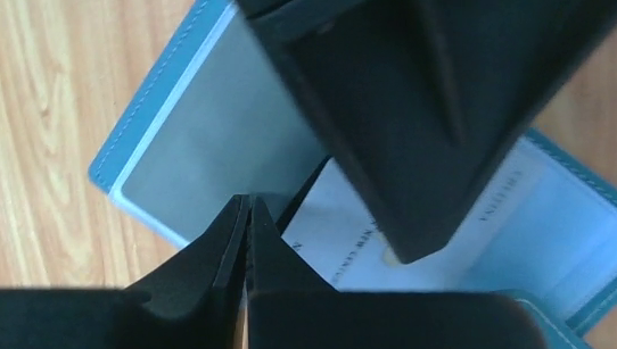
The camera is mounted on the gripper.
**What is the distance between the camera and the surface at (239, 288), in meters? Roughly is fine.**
Approx. 0.09 m.

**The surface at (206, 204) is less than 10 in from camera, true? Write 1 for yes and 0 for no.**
1

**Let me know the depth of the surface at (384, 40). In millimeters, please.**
Approx. 83 mm.

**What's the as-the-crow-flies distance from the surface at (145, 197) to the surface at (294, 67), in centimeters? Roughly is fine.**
Approx. 11 cm.

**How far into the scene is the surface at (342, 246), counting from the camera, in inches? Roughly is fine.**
Approx. 6 in.

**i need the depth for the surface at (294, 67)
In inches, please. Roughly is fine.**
Approx. 3 in.

